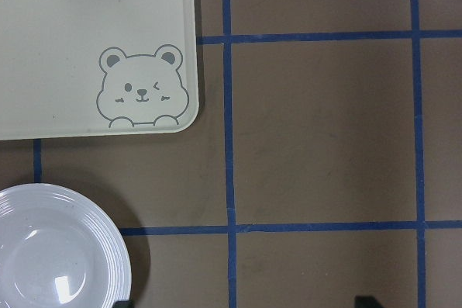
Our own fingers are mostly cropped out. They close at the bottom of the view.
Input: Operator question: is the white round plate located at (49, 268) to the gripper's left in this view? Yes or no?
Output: yes
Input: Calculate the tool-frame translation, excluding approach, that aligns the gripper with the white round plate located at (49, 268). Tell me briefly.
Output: Go 222 millimeters to the left and 91 millimeters down.
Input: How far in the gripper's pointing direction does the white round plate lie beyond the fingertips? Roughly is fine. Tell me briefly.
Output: That'd be 284 millimeters.
